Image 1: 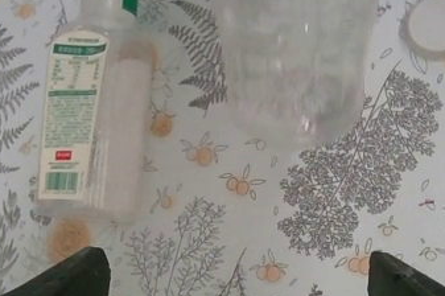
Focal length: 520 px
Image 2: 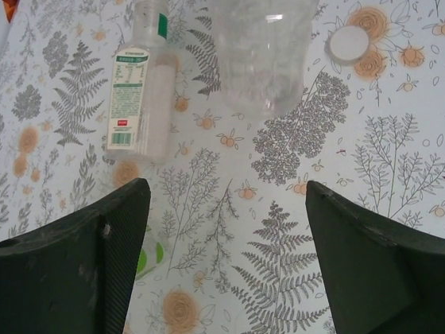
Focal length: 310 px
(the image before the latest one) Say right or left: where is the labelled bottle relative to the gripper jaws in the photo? Left.
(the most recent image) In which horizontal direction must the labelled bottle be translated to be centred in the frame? Right.
